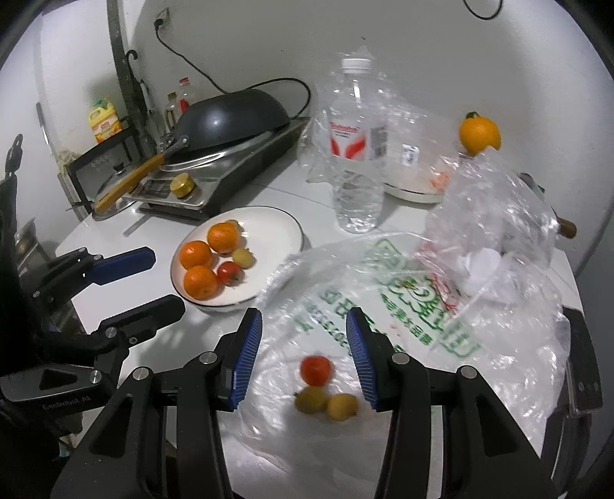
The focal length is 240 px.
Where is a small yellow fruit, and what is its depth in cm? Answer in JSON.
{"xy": [243, 258], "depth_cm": 27.8}
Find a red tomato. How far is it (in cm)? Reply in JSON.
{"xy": [315, 370], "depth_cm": 17.5}
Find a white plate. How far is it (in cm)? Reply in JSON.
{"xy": [276, 229], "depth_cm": 32.2}
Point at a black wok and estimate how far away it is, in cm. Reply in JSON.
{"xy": [231, 116], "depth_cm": 41.7}
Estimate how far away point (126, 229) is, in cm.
43.7
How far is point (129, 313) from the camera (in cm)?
10.0
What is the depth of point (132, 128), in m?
0.762
